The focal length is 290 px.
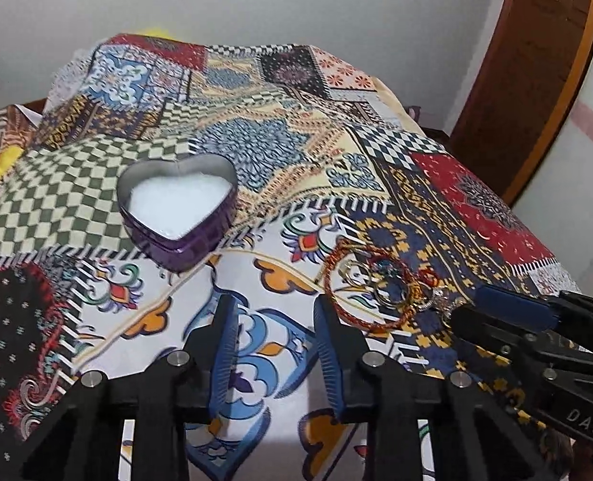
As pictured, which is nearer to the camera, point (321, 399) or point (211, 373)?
point (211, 373)

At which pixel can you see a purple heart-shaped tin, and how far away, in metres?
(177, 213), 0.203 metres

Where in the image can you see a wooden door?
(529, 41)

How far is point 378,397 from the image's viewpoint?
6.6cm

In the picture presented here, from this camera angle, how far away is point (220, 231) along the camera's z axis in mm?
218

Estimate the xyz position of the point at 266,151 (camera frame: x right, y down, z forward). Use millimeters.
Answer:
(-30, -93, 296)

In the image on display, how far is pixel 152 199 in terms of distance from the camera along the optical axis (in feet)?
0.689

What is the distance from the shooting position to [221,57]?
64.2cm

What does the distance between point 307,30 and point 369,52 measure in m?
0.409

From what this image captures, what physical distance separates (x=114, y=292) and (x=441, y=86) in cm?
224.6

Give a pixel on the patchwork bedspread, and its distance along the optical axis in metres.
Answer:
[36, 189], 0.198 metres

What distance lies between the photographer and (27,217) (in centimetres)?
18.4

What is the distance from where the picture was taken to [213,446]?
0.096 meters

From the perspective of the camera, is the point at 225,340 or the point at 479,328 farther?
the point at 479,328

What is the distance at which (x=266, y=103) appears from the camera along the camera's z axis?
1.273 feet

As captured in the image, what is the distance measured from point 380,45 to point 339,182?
1.624 meters

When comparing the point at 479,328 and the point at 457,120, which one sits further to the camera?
the point at 457,120

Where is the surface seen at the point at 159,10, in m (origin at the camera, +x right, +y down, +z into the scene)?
(-0.590, -1.022, 0.893)

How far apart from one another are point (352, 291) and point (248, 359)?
7.4 centimetres

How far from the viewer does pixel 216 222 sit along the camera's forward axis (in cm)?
20.8
